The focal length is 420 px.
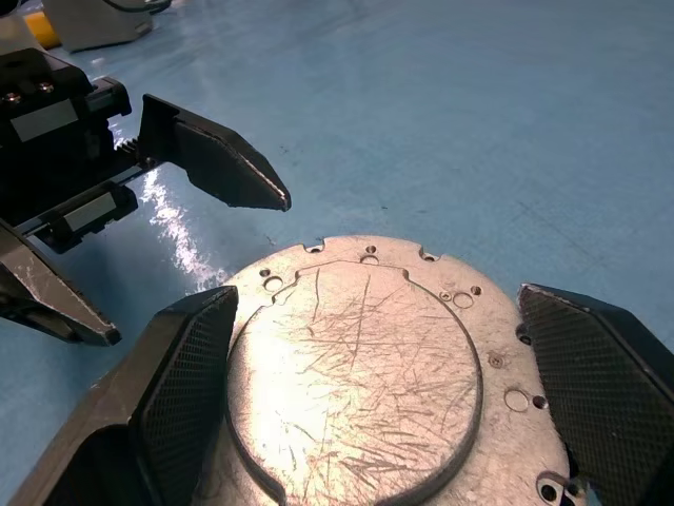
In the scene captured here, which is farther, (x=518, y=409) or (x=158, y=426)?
(x=518, y=409)

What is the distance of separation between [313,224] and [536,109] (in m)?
0.149

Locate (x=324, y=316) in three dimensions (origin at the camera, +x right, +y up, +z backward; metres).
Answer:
(-0.002, -0.016, -0.101)

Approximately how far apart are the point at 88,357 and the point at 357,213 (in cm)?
13.0

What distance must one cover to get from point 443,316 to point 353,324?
0.021 m

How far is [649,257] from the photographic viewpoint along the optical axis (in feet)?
0.498

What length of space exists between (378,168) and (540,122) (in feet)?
0.306

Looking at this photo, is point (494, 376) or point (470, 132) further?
point (470, 132)

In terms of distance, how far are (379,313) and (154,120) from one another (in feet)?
0.393

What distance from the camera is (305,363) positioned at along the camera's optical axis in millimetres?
92

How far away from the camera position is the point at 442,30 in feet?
1.162

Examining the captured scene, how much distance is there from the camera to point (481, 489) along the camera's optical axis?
73mm

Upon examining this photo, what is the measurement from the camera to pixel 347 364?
0.091 meters

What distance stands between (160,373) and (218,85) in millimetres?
354

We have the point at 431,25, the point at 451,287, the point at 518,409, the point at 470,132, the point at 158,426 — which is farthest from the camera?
the point at 431,25

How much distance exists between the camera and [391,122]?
0.848 ft

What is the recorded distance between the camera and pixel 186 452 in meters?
0.074

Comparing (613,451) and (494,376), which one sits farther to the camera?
(494,376)

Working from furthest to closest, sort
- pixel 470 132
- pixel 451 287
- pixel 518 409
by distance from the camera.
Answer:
pixel 470 132 → pixel 451 287 → pixel 518 409

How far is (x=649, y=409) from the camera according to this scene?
6.2cm

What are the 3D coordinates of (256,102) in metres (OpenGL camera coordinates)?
(-0.059, 0.116, -0.325)

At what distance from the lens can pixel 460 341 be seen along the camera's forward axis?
0.092 metres

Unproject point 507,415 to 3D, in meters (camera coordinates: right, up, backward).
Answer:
(0.035, -0.033, -0.084)
